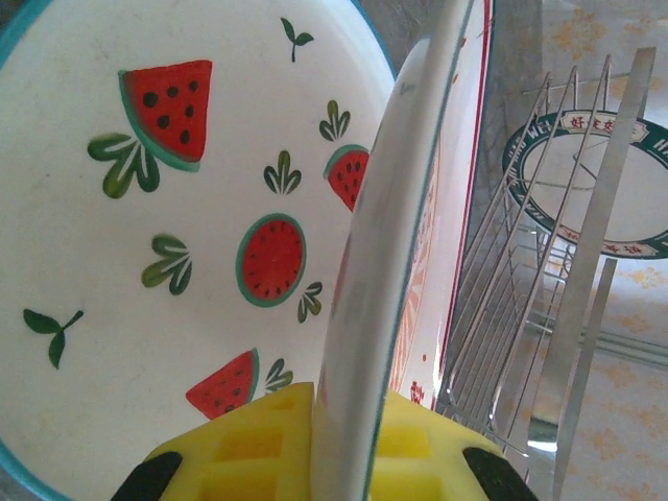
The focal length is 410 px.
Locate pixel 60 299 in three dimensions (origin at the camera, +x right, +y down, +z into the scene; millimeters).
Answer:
(-74, 13, 112)

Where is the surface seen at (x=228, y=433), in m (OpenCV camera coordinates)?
(-0.017, 0.031, 0.069)

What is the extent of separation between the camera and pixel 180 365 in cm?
14.7

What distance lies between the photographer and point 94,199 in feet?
0.375

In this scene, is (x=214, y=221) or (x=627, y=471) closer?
(x=214, y=221)

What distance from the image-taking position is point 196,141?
135 mm

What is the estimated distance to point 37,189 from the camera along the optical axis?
104 millimetres

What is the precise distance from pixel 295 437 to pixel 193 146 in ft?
0.330

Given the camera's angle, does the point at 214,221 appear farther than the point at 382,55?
No

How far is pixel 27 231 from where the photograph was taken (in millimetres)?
104

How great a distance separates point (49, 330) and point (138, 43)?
0.083 m

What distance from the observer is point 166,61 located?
0.121 meters

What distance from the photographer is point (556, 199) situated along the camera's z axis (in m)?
0.360

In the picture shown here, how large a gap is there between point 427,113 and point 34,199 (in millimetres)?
101

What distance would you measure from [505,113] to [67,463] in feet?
1.461

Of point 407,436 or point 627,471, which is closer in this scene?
point 407,436

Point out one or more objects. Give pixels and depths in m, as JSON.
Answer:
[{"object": "watermelon plate", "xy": [136, 240], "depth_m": 0.125}]

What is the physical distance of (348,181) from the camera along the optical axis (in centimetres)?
20.4
